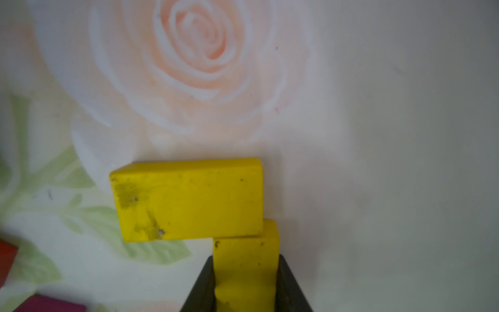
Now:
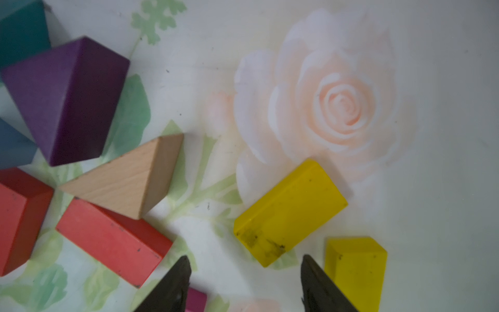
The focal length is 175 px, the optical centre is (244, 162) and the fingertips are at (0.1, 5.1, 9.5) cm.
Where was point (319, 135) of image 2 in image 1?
[176, 78]
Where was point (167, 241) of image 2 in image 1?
[9, 247]
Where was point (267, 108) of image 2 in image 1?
[90, 43]
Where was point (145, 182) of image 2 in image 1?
out of view
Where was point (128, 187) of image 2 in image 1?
out of view
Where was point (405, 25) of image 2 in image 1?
out of view
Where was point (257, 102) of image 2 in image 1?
[72, 35]
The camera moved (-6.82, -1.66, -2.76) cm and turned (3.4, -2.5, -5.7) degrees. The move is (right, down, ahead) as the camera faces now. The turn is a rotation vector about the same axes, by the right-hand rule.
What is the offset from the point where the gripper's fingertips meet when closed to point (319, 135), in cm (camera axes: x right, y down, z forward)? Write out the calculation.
Same point in image 1: (176, 78)
Lens distortion: small
Corrected for the turn = (176, 78) rotated by (-3.4, 2.5, 5.7) degrees = (194, 86)
Disparity in x = 194 - 319 = -125 px
Pixels from centre = 194 - 244 = -50 px
Depth = (focal length * move right - pixels from centre * move ahead) / disparity = (175 * (-6.82) - (-50) * (-2.76)) / (-125) = (-1193.5 - 138) / (-125) = -1331.5 / (-125) = 10.7 cm
Right of the camera = (x - centre x) * depth / focal length = (319 - 244) * 10.7 / 175 = 4.6 cm
Down from the camera = (y - centre y) * depth / focal length = (135 - 162) * 10.7 / 175 = -1.7 cm
Offset = (right, down, depth) - fingertips = (4.6, -1.7, 10.7) - (0.1, 5.1, 9.5) = (4.5, -6.8, 1.2) cm
Between the fingers? no
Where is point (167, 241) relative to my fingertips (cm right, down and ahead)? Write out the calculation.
Same point in image 1: (9, 247)
Lens distortion: small
Corrected for the turn = (9, 247) rotated by (-3.4, 2.5, 5.7) degrees = (16, 232)
Disparity in x = 16 - 167 = -151 px
Pixels from centre = 16 - 244 = -228 px
Depth = (focal length * move right - pixels from centre * move ahead) / disparity = (175 * (-6.82) - (-228) * (-2.76)) / (-151) = (-1193.5 - 629.28) / (-151) = -1822.78 / (-151) = 12.1 cm
Right of the camera ≈ -5.4 cm
Down from the camera ≈ 5.1 cm
Offset = (right, down, depth) - fingertips = (-5.4, 5.1, 12.1) - (0.1, 5.1, 9.5) = (-5.5, 0.0, 2.6) cm
Between the fingers? no
